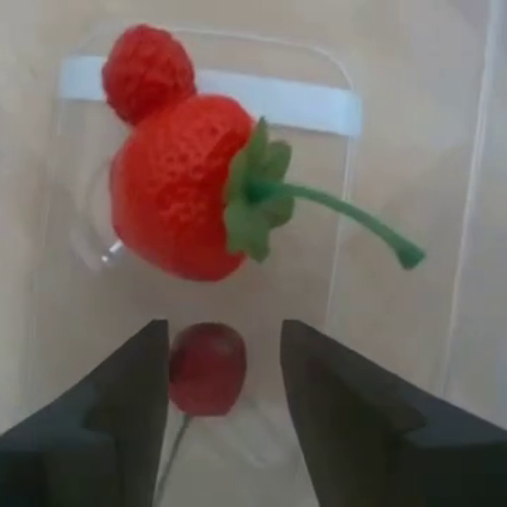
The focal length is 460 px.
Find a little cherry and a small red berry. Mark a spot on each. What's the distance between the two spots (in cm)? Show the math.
Little cherry: at (207, 369), depth ≈ 11.6 cm
Small red berry: at (149, 71), depth ≈ 10.4 cm
Gap in the image plane ≈ 7.2 cm
Depth gap = 11.6 − 10.4 = 1.2 cm
Total distance = √(gap in the image plane² + depth gap²) = √(7.2² + 1.2²) = 7.3 cm
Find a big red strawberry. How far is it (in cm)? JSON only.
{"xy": [192, 185], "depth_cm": 9.3}
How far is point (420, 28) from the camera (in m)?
0.126
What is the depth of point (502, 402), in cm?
12.7
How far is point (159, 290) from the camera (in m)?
0.131
